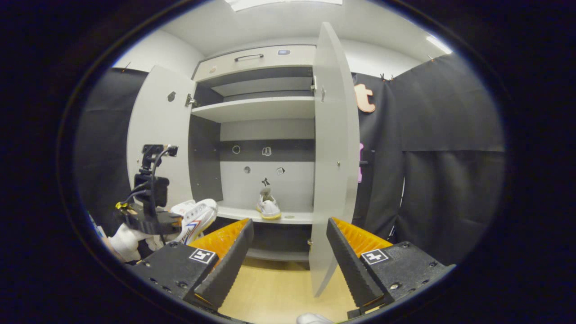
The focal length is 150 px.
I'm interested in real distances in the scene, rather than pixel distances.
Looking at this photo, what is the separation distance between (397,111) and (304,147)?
2.965 feet

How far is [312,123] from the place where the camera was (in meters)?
0.69

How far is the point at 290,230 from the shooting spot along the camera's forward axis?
2.261 ft

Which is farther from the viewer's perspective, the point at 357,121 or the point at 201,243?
the point at 357,121

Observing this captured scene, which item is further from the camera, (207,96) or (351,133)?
(207,96)

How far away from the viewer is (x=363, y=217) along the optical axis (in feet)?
3.04

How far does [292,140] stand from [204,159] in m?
0.43

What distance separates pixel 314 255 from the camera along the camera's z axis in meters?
0.35

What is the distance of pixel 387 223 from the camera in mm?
901

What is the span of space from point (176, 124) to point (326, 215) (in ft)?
1.78

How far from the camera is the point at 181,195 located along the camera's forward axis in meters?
0.40

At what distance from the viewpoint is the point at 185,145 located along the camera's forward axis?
1.403 ft

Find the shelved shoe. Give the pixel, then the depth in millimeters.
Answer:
(268,207), 433 millimeters

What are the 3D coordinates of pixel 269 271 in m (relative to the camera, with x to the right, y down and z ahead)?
(-0.089, 0.541, 0.480)

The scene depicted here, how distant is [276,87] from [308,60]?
0.27 metres

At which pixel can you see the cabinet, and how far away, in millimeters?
[257, 108], 487 millimeters

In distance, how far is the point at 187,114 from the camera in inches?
16.20

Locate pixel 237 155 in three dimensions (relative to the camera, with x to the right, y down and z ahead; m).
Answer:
(-0.272, -0.059, 0.723)
